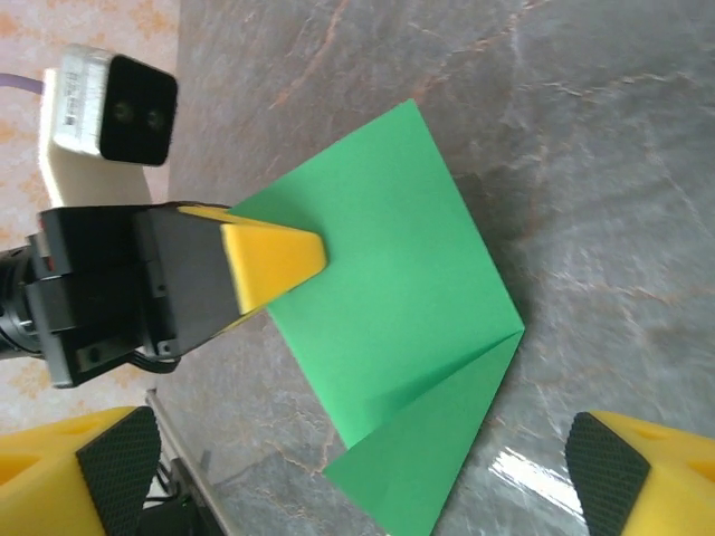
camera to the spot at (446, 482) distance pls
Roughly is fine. 19 cm
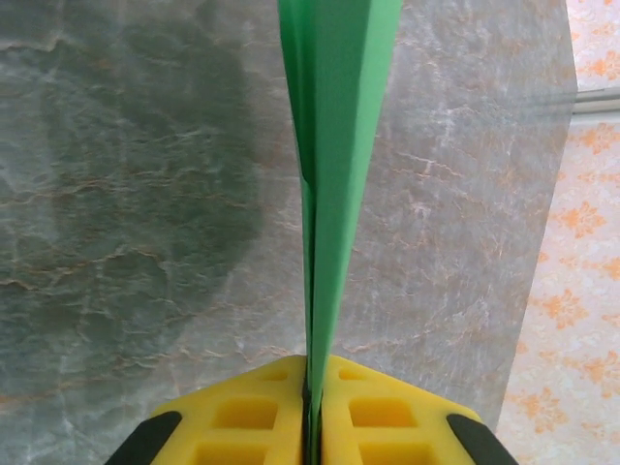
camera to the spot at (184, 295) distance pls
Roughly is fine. 13 cm
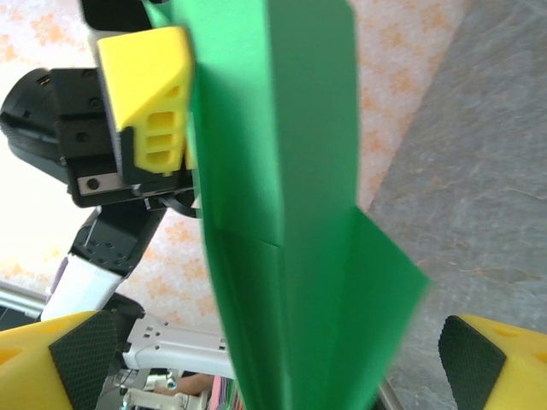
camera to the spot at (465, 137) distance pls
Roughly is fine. 49 cm
